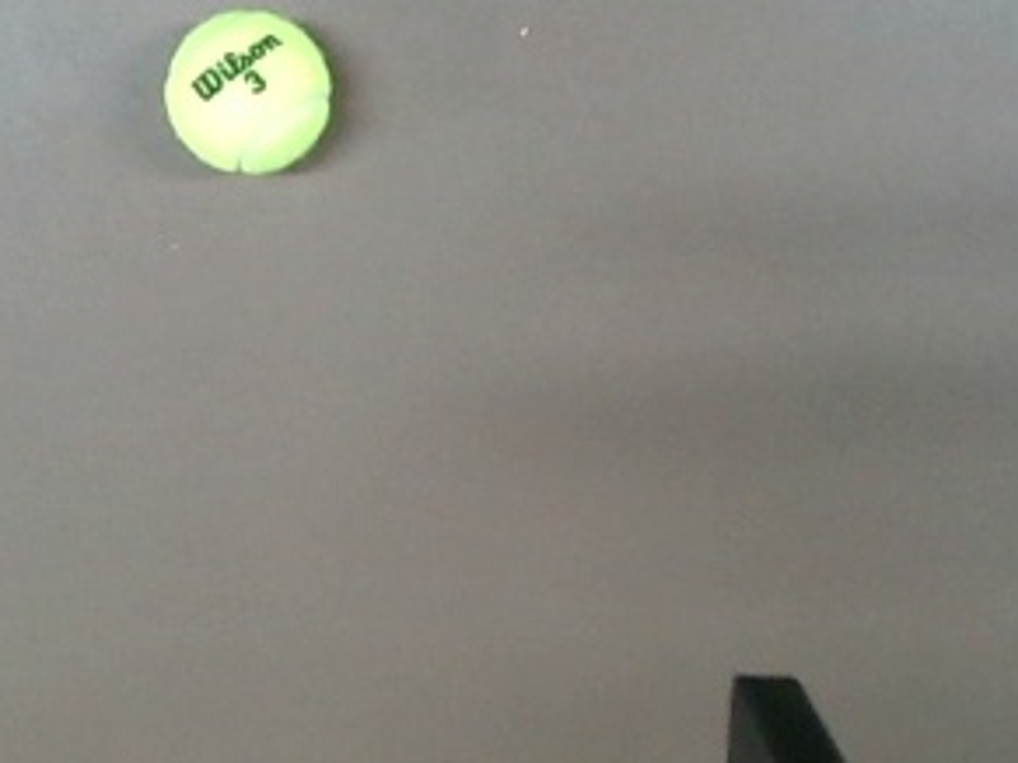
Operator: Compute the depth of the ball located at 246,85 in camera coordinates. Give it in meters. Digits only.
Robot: 0.548
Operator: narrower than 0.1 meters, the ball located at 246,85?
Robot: Yes
